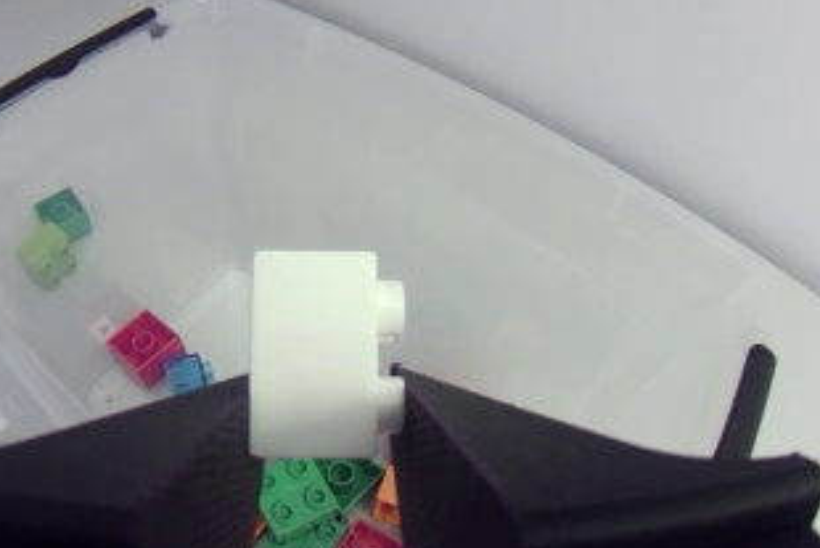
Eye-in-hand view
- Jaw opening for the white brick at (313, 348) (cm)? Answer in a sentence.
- The width across the white brick at (313, 348) works out to 2.0 cm.
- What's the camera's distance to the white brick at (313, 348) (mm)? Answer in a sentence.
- The estimated depth of the white brick at (313, 348) from the camera is 93 mm.
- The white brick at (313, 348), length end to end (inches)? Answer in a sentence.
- At full length, the white brick at (313, 348) measures close to 1.3 in.
